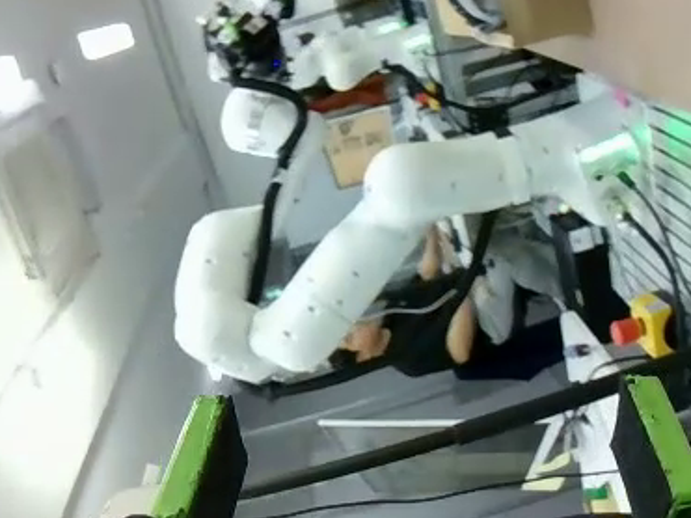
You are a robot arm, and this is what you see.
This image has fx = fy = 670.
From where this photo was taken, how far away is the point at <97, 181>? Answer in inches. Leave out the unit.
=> 148.5
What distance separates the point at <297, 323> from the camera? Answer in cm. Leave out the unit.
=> 93.4
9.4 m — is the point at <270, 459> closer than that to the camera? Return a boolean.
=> True
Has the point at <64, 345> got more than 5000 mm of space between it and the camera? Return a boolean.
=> False
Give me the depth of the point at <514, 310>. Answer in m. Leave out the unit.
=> 3.008
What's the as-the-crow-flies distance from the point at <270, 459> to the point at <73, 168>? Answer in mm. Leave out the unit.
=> 2020
